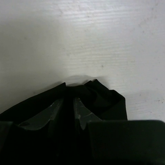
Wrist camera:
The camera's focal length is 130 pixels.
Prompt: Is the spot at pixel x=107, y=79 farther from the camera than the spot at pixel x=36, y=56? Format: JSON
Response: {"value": true}

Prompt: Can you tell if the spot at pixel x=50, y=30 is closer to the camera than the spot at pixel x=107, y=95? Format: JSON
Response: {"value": true}

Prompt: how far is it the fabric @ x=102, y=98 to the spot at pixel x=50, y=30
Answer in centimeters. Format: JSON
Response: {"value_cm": 9.0}

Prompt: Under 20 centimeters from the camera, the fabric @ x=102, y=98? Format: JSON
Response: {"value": true}

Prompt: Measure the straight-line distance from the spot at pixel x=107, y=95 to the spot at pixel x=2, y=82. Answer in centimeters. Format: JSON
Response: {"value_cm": 11.4}

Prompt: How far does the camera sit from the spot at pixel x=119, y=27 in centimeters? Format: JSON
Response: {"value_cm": 14.4}

